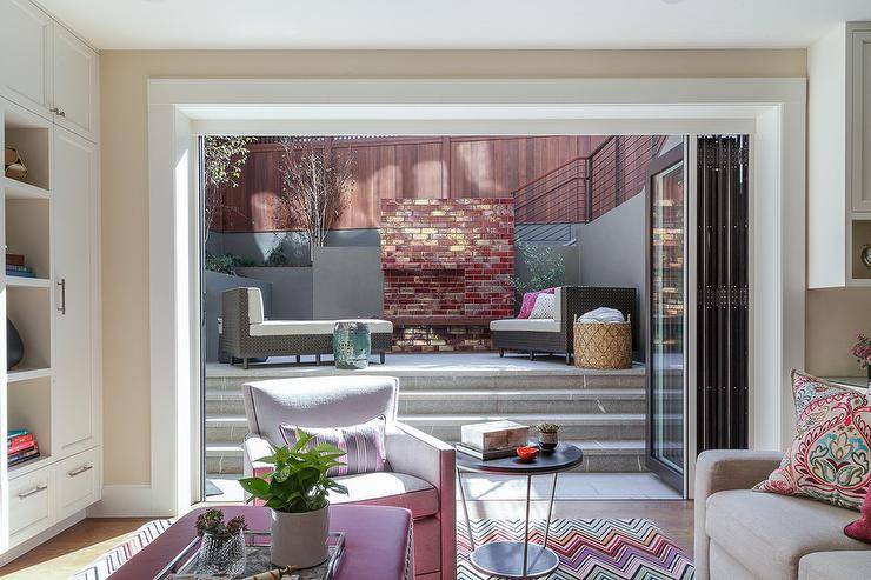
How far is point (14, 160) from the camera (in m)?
2.98
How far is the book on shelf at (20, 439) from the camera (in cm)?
297.5
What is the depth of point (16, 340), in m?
2.97
